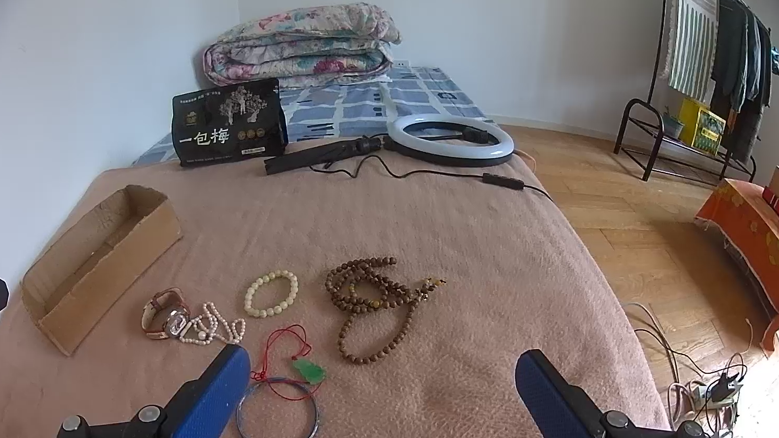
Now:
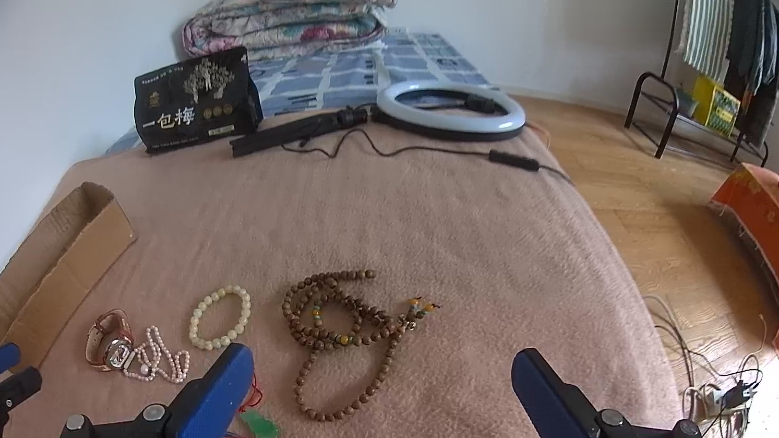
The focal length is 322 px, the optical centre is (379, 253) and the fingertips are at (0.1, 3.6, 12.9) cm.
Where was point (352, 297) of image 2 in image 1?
[380, 276]
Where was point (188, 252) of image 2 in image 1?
[236, 247]
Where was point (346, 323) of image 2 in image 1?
[376, 294]
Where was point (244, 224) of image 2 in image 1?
[285, 226]
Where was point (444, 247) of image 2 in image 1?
[447, 245]
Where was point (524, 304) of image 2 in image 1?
[509, 285]
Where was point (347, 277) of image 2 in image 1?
[375, 264]
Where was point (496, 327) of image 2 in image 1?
[488, 300]
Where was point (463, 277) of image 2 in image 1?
[462, 265]
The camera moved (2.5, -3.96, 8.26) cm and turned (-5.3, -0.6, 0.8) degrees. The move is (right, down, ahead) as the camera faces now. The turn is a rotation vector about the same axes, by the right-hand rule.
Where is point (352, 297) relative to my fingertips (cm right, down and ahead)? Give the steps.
Match in image 1: (380, 276)
Lens distortion: small
With the camera's turn undone = (380, 276) rotated by (5.3, 0.6, -0.8) degrees = (383, 246)
Shift in y = 246 − 297 = -51 px
Pixels from centre = 246 − 253 = -7 px
Depth = (focal length × move down − pixels from centre × move ahead) ÷ shift = (322 × (-3.96) − (-7) × 8.26) ÷ (-51) = (-1275.12 − (-57.82)) ÷ (-51) = -1217.3 ÷ (-51) = 23.9 cm
Right of the camera = (x − centre x) × depth ÷ focal length = (352 − 379) × 23.9 ÷ 322 = -2.0 cm
Down from the camera = (y − centre y) × depth ÷ focal length = (297 − 253) × 23.9 ÷ 322 = 3.3 cm
From the fingertips = (right, down, depth) − fingertips = (-2.0, 3.3, 23.9) − (0.1, 3.6, 12.9) = (-2.1, -0.3, 11.0) cm
If I closed now, would that point be between the fingertips? no
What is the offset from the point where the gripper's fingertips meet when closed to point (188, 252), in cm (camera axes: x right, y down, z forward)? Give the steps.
Match in image 1: (236, 247)
Lens distortion: too large to triangulate
Depth ≈ 29.7 cm
Right of the camera ≈ -20.2 cm
Down from the camera ≈ -0.1 cm
From the fingertips = (right, down, depth) − fingertips = (-20.2, -0.1, 29.7) − (0.1, 3.6, 12.9) = (-20.3, -3.7, 16.8) cm
If I closed now, would that point be between the fingertips? no
